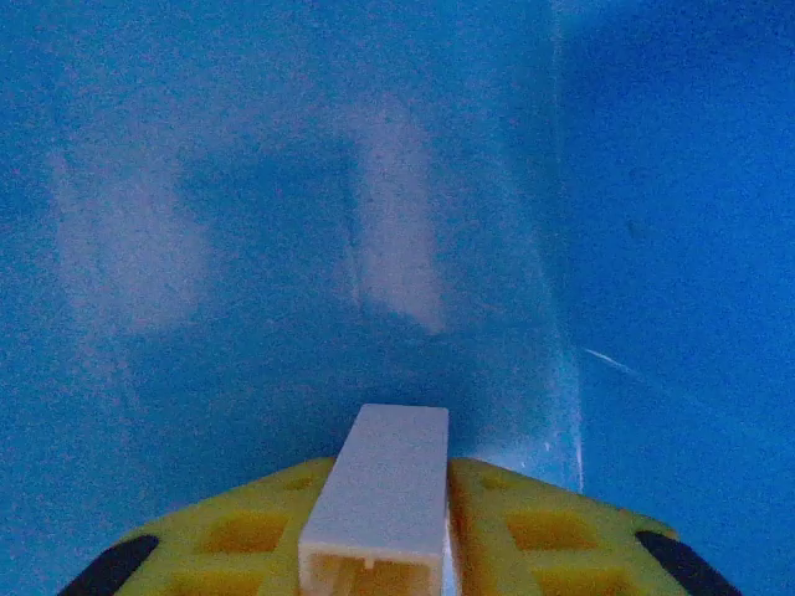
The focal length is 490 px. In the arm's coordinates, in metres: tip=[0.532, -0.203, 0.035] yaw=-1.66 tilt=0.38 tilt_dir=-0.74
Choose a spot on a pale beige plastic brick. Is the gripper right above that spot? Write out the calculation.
Pale beige plastic brick: at (377, 492)
Going straight down, the gripper lands at: (388, 472)
Error right in the image ~ -0.008 m
Error up in the image ~ 0.011 m, ignoring height (the point only appears below the landing spot because of the viewpoint)
Image right, in the arm's axes = (cos(yaw), sin(yaw)) = (cos(-1.66), sin(-1.66)) = (-0.089, -0.996)
Image up, in the arm's axes = (-sin(yaw), cos(yaw)) = (0.996, -0.089)
Move = error right * image right + error up * image up = -0.008 * (-0.089, -0.996) + 0.011 * (0.996, -0.089) = (0.012, 0.007) m
New position = tip + move = (0.532, -0.203) + (0.012, 0.007) = (0.544, -0.196) m
Distance to move = sqrt(0.012**2 + 0.007**2) = 0.014 m
Lined up (within 0.02 m)? 0.014 < 0.02, so yes
